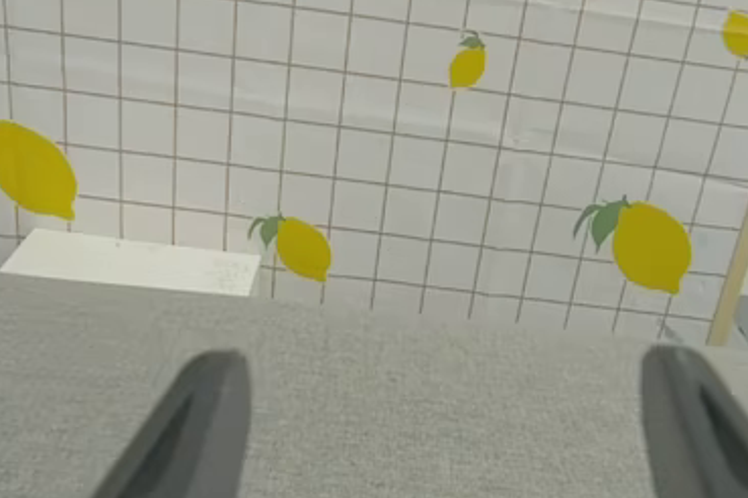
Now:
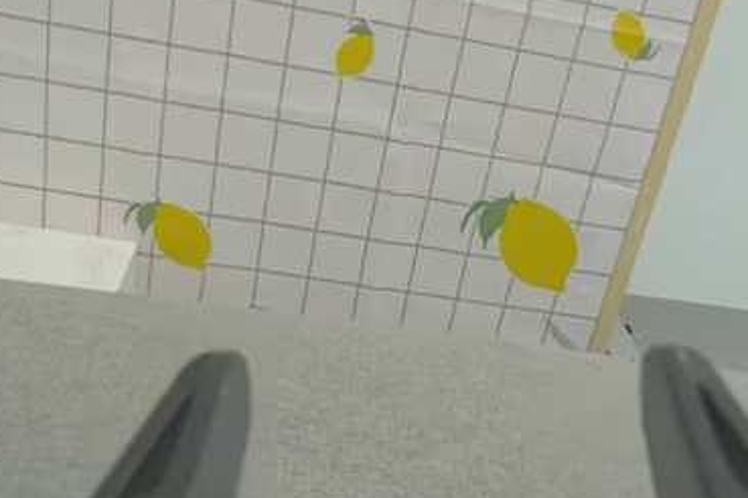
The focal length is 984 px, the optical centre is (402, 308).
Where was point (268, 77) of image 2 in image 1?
[384, 92]
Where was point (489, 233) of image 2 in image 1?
[602, 237]
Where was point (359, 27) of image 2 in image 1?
[471, 39]
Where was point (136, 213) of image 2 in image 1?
[260, 228]
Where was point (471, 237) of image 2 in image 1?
[584, 242]
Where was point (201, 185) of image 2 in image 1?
[321, 199]
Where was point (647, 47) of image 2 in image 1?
out of view
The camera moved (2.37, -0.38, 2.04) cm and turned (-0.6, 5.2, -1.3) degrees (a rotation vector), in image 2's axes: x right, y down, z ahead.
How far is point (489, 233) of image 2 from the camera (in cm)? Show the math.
In image 1: (602, 237)
Lens distortion: small
With the camera's turn undone = (602, 237) rotated by (0.6, -5.2, 1.3) degrees = (512, 231)
Shift in x = 512 − 489 = 23 px
Pixels from centre = 512 − 402 = 110 px
Depth = (focal length × move right − pixels from centre × move ahead) / shift = (984 × 2.37 − 110 × 2.04) / 23 = (2332.08 − 224.4) / 23 = 2107.68 / 23 = 91.6 cm
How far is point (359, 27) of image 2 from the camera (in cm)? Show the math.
In image 1: (471, 39)
Lens distortion: small
With the camera's turn undone = (471, 39) rotated by (0.6, -5.2, 1.3) degrees = (388, 29)
Shift in x = 388 − 359 = 29 px
Pixels from centre = 388 − 402 = -14 px
Depth = (focal length × move right − pixels from centre × move ahead) / shift = (984 × 2.37 − (-14) × 2.04) / 29 = (2332.08 − (-28.56)) / 29 = 2360.64 / 29 = 81.4 cm
